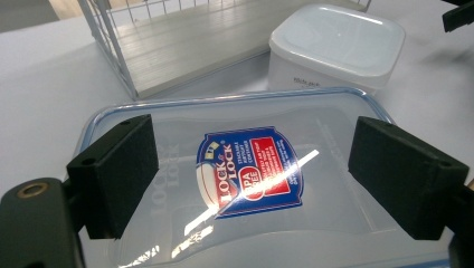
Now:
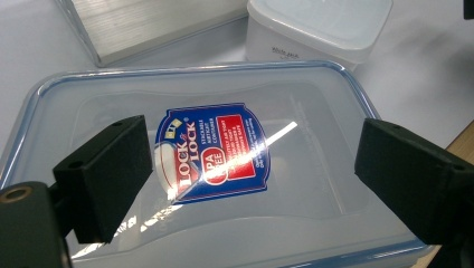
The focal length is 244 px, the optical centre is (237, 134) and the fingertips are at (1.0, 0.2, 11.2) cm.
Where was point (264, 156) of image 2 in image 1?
[297, 174]
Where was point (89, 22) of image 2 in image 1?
[128, 63]
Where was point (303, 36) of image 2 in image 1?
[322, 66]
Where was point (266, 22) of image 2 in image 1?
[285, 55]
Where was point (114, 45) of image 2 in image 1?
[150, 81]
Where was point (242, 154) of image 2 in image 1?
[276, 172]
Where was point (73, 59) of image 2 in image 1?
[114, 95]
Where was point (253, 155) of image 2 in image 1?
[286, 173]
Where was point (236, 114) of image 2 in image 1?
[268, 136]
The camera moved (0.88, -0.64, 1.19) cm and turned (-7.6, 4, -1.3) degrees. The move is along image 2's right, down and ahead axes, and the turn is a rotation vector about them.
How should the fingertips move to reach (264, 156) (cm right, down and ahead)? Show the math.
In image 1: (297, 174)
Lens distortion: small
Corrected for the turn = (297, 174) rotated by (7.6, -4, 1.3) degrees = (278, 142)
Parallax in x = 278 − 264 = 14 px
Pixels from centre = 278 − 237 = 41 px
Depth = (focal length × move right − pixels from centre × move ahead) / parallax = (244 × 0.88 − 41 × 1.19) / 14 = (214.72 − 48.79) / 14 = 165.93 / 14 = 11.9 cm
Right of the camera = (x − centre x) × depth / focal length = (264 − 237) × 11.9 / 244 = 1.3 cm
Down from the camera = (y − centre y) × depth / focal length = (156 − 134) × 11.9 / 244 = 1.1 cm
Offset = (right, down, depth) − fingertips = (1.3, 1.1, 11.9) − (1.0, 0.2, 11.2) = (0.3, 0.9, 0.7) cm
Between the fingers? maybe
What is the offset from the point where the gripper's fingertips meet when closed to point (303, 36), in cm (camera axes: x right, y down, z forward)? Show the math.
In image 1: (322, 66)
Lens distortion: small
Corrected for the turn = (322, 66) rotated by (7.6, -4, 1.3) degrees = (309, 33)
Parallax in x = 309 − 303 = 6 px, too small to triangulate
Depth by eye ≈ 19.2 cm
Right of the camera = (x − centre x) × depth / focal length = (303 − 237) × 19.2 / 244 = 5.2 cm
Down from the camera = (y − centre y) × depth / focal length = (36 − 134) × 19.2 / 244 = -7.7 cm
Offset = (right, down, depth) − fingertips = (5.2, -7.7, 19.2) − (1.0, 0.2, 11.2) = (4.2, -7.9, 8.0) cm
Between the fingers? no
